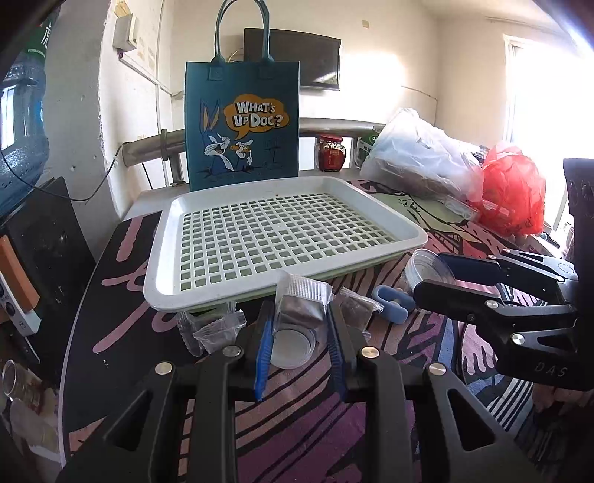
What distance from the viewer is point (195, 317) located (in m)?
0.15

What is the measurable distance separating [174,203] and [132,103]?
1.513 ft

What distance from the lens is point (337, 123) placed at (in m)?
0.61

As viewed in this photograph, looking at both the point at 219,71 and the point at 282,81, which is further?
the point at 282,81

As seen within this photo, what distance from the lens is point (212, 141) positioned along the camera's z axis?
1.397 ft

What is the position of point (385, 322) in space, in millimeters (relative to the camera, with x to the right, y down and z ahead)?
(79, 67, 191)

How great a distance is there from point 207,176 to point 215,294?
375mm

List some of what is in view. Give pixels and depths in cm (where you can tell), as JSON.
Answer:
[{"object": "white perforated tray", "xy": [222, 289], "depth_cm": 16.8}, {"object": "clear-wrapped dark snack packet", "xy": [300, 302]}, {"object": "red jar", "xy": [330, 152], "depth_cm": 58.1}, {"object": "teal cartoon tote bag", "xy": [241, 122], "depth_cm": 43.4}]

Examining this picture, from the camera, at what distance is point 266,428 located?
0.11m

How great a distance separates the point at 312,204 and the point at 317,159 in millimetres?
295

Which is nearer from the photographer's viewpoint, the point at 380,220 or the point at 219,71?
the point at 380,220

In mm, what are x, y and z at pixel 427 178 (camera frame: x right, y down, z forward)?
(296, -164, 446)

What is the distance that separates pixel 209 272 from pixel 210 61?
442 millimetres

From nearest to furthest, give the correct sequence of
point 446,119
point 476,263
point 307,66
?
point 476,263, point 307,66, point 446,119

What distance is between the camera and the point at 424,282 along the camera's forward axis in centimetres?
11.7

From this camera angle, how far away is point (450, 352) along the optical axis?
0.16m

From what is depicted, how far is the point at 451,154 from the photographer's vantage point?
0.43m

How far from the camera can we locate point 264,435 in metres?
0.11
